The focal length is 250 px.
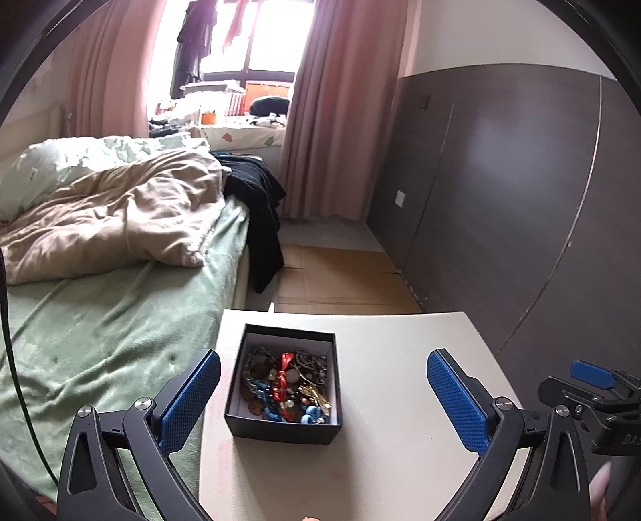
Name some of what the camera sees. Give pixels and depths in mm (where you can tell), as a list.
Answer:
- small black box [283,384]: 211 mm
- rumpled beige quilt [112,216]
- white table [400,400]: 274 mm
- bed [100,320]

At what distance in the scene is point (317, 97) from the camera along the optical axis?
1203 millimetres

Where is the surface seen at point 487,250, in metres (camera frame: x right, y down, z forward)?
(0.585, -0.099, 0.729)

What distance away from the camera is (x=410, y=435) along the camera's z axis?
9.19 inches

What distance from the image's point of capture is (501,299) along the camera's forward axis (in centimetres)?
65.7

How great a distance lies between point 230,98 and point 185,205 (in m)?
1.96

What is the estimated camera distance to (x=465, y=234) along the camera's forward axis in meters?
0.84

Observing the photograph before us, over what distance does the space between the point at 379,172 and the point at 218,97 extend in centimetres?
166.0

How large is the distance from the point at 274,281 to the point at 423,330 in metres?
0.86

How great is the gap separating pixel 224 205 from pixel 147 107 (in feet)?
4.64

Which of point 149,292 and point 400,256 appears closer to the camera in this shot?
point 149,292

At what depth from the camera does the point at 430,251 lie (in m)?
1.08

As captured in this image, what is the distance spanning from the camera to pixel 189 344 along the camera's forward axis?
0.29 m

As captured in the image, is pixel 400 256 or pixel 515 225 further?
pixel 400 256

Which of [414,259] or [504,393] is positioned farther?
[414,259]

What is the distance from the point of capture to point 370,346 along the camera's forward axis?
0.34m

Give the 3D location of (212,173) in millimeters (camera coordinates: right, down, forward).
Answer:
(-345, -328, 667)

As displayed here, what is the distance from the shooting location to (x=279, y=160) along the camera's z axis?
1495mm
